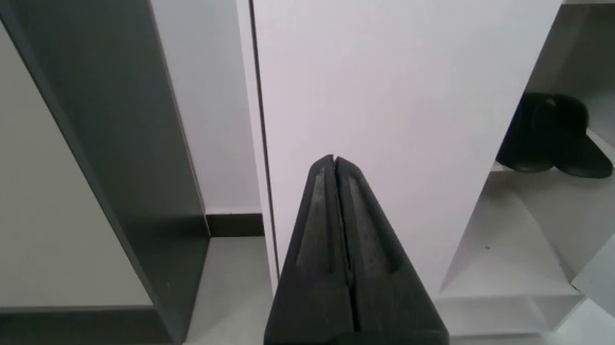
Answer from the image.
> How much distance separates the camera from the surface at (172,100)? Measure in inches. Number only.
22.8
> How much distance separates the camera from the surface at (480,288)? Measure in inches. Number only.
21.3
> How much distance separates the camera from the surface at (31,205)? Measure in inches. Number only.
15.1
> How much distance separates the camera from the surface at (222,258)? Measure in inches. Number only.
29.4
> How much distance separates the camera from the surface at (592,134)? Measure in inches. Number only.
19.5
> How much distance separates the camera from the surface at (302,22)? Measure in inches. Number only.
10.7
